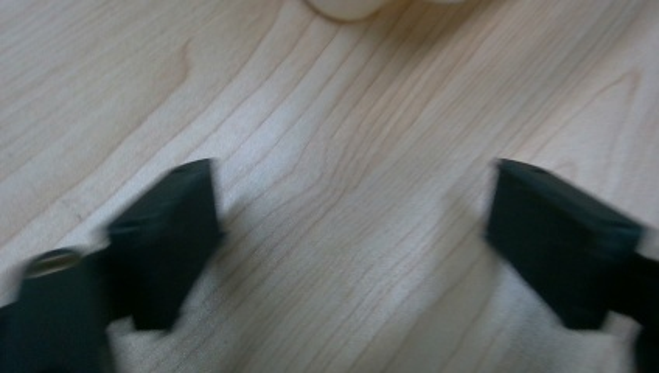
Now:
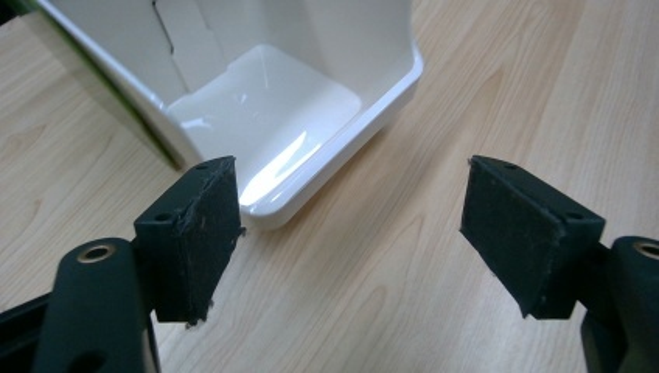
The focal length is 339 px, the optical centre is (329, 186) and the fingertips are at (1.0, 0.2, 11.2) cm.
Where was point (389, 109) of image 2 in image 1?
out of view
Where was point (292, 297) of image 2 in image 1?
[421, 154]
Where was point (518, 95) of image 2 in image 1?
out of view
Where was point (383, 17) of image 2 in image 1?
out of view
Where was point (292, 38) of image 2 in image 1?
out of view
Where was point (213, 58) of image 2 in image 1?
out of view
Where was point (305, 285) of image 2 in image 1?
[442, 138]
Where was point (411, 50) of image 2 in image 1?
out of view
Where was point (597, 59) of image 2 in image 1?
out of view
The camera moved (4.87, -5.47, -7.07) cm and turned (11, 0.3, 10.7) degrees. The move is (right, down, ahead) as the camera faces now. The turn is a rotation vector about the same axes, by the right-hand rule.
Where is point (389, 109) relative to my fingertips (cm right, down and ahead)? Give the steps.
In image 1: out of view, so can't triangulate
Depth by eye ~ 18.4 cm
Right of the camera = (x - centre x) * depth / focal length = (389 - 329) * 18.4 / 339 = 3.3 cm
Down from the camera = (y - centre y) * depth / focal length = (109 - 186) * 18.4 / 339 = -4.2 cm
From the fingertips = (right, down, depth) - fingertips = (3.3, -4.2, 18.4) - (1.0, 0.2, 11.2) = (2.3, -4.4, 7.2) cm
Would the fingertips close on that exact spot? no
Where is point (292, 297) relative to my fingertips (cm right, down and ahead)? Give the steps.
In image 1: (421, 154)
Lens distortion: small
With the camera's turn undone = (421, 154) rotated by (-11, -0.3, -10.7) degrees = (417, 203)
Shift in x = 417 - 292 = 125 px
Pixels from centre = 417 - 329 = 88 px
Depth = (focal length * move right - pixels from centre * move ahead) / shift = (339 * 4.87 - 88 * (-7.07)) / 125 = (1650.93 - (-622.16)) / 125 = 2273.09 / 125 = 18.2 cm
Right of the camera = (x - centre x) * depth / focal length = (292 - 329) * 18.2 / 339 = -2.0 cm
Down from the camera = (y - centre y) * depth / focal length = (297 - 186) * 18.2 / 339 = 6.0 cm
From the fingertips = (right, down, depth) - fingertips = (-2.0, 6.0, 18.2) - (1.0, 0.2, 11.2) = (-3.0, 5.8, 7.0) cm
Would the fingertips close on that exact spot? no
